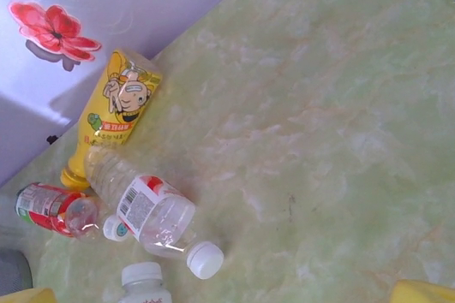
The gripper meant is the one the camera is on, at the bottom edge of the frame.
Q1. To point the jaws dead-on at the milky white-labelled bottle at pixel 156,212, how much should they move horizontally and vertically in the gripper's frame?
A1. Left 60mm and down 100mm.

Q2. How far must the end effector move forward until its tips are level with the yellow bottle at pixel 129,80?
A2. 341mm.

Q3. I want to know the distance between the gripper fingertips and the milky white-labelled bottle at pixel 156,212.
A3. 237mm.

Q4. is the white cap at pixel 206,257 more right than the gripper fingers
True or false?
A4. False.

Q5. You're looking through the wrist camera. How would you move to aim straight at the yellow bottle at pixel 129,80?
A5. Left 107mm and up 3mm.

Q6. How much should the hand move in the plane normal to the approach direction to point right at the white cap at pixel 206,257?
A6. Left 11mm and down 122mm.

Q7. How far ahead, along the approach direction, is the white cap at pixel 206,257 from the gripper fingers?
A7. 168mm.

